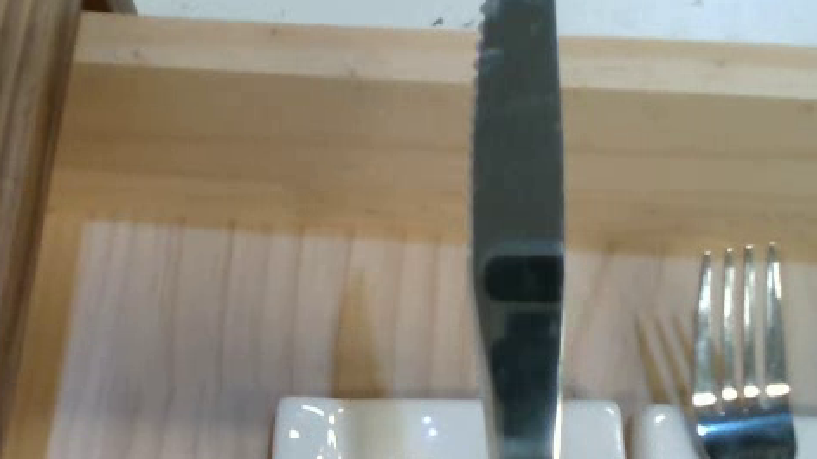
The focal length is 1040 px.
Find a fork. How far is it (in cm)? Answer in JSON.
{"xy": [743, 413], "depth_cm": 30.2}
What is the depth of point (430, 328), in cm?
34.2
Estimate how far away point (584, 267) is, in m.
0.345
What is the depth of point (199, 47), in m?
0.280
